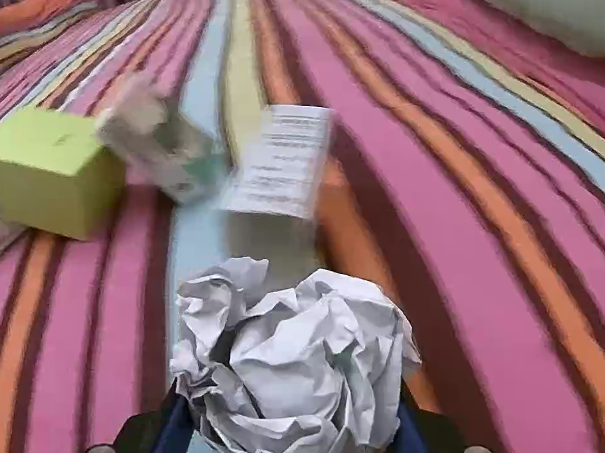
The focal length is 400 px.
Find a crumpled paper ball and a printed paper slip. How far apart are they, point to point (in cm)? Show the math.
Crumpled paper ball: at (296, 372), depth ≈ 8.8 cm
Printed paper slip: at (282, 161), depth ≈ 15.1 cm
Gap across the image ≈ 6.7 cm
Depth gap = 15.1 - 8.8 = 6.3 cm
Distance = √(gap across the image² + depth gap²) = √(6.7² + 6.3²) = 9.2 cm
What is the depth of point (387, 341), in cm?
9.9
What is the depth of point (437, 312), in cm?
15.5
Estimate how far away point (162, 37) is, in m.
0.513
